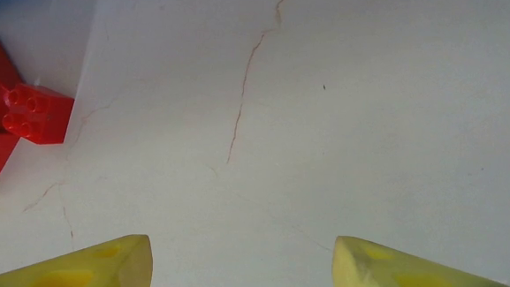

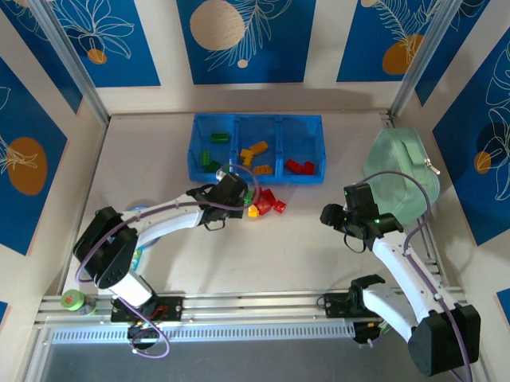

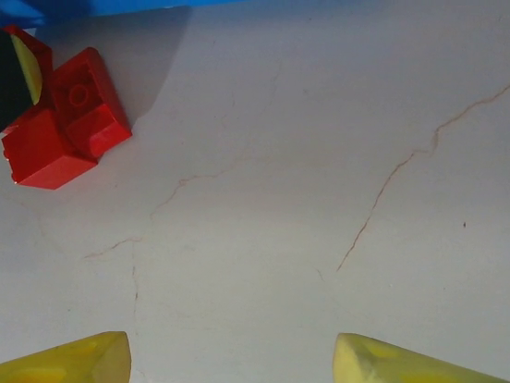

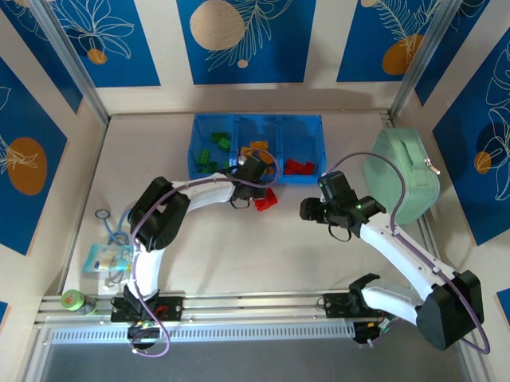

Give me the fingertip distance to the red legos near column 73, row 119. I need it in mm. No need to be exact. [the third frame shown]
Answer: 182mm
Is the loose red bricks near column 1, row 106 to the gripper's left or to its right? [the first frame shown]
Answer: left
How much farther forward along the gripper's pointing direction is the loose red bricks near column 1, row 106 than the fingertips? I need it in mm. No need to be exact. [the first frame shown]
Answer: 139mm
